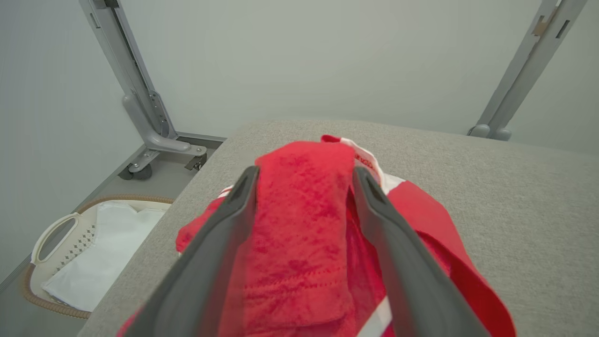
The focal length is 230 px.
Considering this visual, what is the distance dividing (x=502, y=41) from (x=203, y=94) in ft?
2.459

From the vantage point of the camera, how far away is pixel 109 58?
0.577 m

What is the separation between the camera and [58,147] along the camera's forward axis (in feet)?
1.627

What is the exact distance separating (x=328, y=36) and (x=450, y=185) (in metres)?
0.420

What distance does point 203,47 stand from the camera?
58.8cm

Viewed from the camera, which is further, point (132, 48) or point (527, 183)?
point (132, 48)

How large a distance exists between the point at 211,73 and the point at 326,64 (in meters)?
0.325

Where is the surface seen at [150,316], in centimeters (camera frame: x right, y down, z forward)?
(-3.5, 3.6, 5.1)

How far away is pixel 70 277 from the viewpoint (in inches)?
16.62

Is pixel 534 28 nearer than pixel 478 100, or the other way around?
pixel 534 28

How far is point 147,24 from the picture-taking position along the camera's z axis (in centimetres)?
57.7

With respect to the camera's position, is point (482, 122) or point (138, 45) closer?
point (482, 122)

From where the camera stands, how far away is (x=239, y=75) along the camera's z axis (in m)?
0.621

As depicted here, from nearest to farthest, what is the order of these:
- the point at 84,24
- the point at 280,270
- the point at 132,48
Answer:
the point at 280,270 → the point at 84,24 → the point at 132,48

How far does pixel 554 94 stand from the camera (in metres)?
0.482

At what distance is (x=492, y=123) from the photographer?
559mm

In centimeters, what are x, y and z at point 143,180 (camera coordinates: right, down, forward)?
(-54.8, 6.6, 78.9)

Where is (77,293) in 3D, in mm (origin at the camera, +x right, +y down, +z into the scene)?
(-412, 245, 397)

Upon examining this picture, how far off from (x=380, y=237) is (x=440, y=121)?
0.623m

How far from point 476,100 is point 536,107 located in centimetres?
13.9

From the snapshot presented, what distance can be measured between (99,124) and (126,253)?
0.353m

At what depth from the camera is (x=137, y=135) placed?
70.9cm

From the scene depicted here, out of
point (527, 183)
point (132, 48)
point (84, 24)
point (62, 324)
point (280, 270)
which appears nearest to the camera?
point (280, 270)
